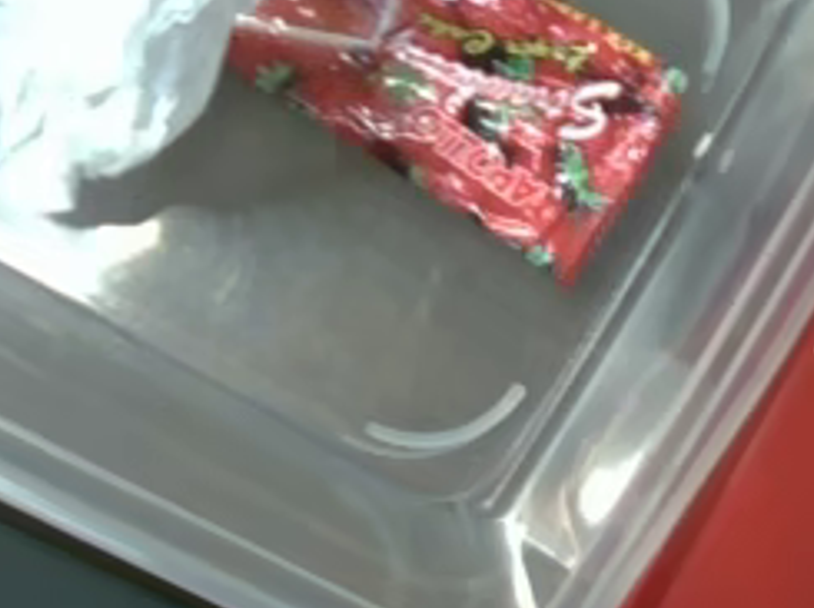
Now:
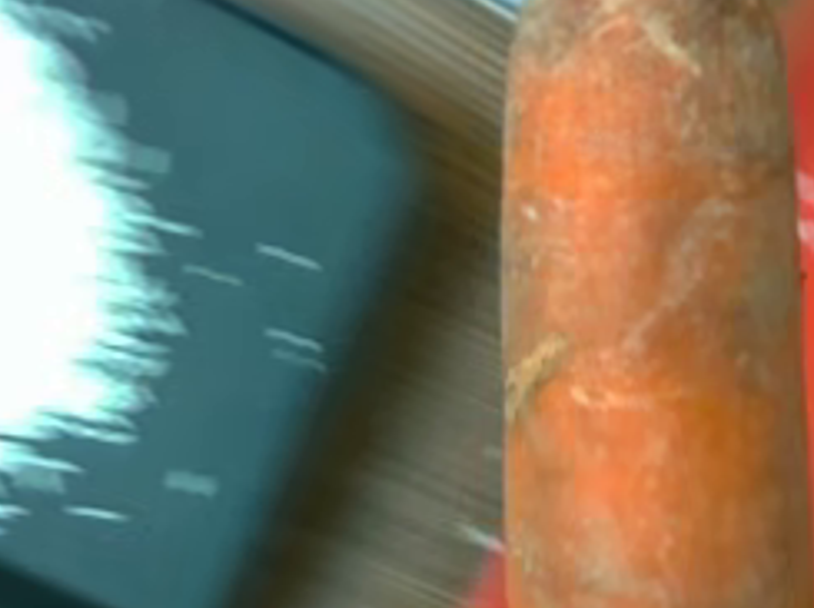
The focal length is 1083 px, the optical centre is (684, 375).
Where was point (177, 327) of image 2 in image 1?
out of view
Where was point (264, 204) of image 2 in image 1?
out of view
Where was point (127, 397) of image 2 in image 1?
out of view
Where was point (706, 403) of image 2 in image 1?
out of view
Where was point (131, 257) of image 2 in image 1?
out of view
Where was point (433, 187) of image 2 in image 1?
out of view
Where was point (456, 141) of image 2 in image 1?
out of view
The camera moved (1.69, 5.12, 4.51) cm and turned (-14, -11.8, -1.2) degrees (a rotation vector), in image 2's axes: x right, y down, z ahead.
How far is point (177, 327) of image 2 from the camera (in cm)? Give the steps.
In image 1: out of view, so can't triangulate
Depth ~ 24.7 cm
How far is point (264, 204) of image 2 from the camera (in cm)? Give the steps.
In image 1: out of view, so can't triangulate
Depth ~ 23.9 cm
